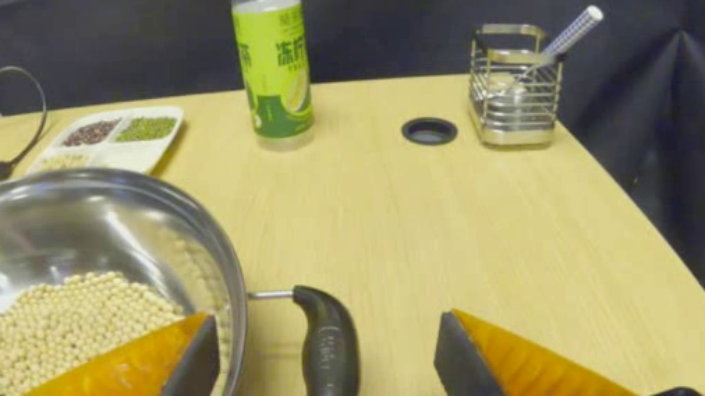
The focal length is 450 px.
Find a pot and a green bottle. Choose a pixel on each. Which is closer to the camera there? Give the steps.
Pot: at (57, 225), depth ≈ 26.5 cm
Green bottle: at (268, 2), depth ≈ 35.6 cm
Compare the depths: 26.5 < 35.6
Answer: pot
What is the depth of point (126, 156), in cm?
41.4
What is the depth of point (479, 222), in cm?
30.9
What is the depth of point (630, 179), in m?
0.812
